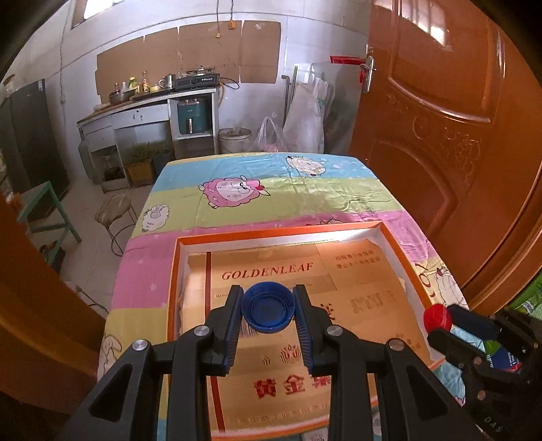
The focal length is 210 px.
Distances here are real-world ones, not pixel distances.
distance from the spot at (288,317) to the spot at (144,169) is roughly 181 cm
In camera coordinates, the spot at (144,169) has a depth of 145 cm.
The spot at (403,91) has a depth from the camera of 50 cm.
